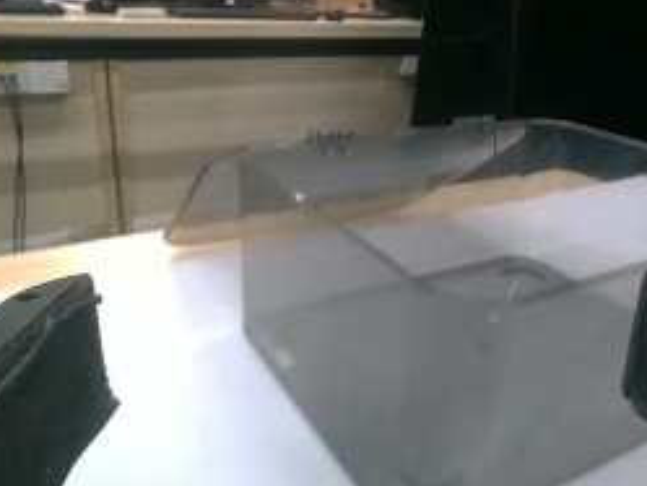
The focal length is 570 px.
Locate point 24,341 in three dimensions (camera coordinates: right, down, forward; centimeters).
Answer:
(-3.9, 1.3, 7.1)

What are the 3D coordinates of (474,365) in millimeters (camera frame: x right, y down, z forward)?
(43, 35, 161)

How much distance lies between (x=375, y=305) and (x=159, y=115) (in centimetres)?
137.3

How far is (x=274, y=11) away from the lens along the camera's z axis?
170.5 cm

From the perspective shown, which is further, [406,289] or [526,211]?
[526,211]

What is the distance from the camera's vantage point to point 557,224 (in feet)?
1.26

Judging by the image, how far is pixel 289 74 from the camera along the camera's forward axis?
62.01 inches

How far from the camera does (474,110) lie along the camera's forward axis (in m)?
1.48

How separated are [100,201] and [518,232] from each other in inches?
48.97

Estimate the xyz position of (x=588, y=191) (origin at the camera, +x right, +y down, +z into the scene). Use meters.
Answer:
(0.166, -0.032, 0.359)

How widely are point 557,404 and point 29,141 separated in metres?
1.34

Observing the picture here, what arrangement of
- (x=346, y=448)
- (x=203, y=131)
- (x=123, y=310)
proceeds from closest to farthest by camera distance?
(x=346, y=448) < (x=123, y=310) < (x=203, y=131)

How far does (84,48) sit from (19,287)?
71.3 cm

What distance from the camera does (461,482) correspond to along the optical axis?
0.18 m

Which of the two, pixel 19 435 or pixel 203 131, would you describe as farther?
pixel 203 131

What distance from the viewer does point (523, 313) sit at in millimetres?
156

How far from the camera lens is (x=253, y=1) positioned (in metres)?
1.74

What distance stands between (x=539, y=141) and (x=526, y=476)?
0.24 meters

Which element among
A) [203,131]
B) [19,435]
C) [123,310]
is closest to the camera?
[19,435]

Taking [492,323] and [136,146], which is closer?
[492,323]

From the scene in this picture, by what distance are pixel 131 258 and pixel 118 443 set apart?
214mm

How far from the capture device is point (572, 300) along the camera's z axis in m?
0.17

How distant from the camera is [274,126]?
1621 millimetres
